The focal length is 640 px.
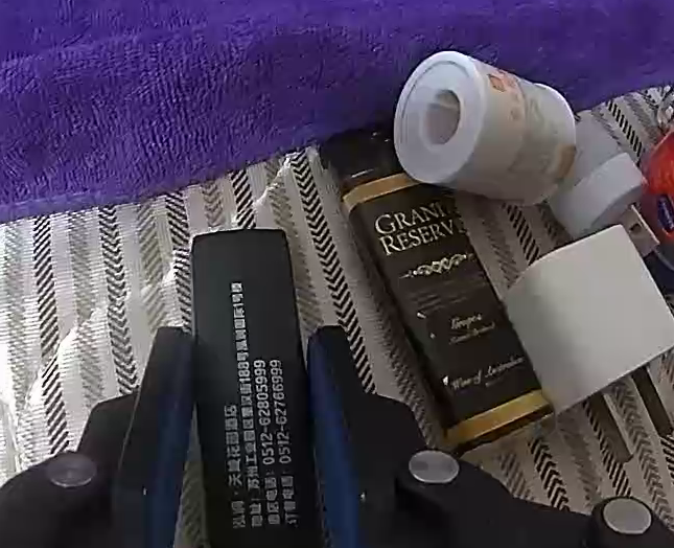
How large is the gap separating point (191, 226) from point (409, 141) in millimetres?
52

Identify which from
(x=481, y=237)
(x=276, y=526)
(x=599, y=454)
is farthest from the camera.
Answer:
(x=481, y=237)

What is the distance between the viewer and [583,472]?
4.95 inches

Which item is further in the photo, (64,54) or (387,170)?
(387,170)

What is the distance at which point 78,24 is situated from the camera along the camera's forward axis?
158mm

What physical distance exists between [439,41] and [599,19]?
0.05 m

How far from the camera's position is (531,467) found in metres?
0.12

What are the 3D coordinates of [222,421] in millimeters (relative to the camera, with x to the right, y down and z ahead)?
(-20, 26, 110)

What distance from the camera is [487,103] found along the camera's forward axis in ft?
0.40

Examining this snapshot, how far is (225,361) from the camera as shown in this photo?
0.381 ft

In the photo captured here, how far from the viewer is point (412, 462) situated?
0.08 m

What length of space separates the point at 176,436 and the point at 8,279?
0.06 meters

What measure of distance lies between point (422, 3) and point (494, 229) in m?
0.06

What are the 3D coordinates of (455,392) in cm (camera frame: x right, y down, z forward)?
(2.3, 2.3, 12.2)

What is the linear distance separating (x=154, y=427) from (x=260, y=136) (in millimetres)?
73

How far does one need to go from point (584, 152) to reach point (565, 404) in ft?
0.18

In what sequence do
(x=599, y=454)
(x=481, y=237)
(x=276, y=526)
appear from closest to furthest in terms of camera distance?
(x=276, y=526) → (x=599, y=454) → (x=481, y=237)

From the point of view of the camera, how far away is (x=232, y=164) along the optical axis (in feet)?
0.47

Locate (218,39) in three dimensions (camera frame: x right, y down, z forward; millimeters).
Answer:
(-23, -46, 118)

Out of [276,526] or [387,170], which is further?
[387,170]

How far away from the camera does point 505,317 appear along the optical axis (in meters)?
0.13

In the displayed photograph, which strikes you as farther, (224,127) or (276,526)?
(224,127)

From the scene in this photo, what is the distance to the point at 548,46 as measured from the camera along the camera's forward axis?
5.63 inches
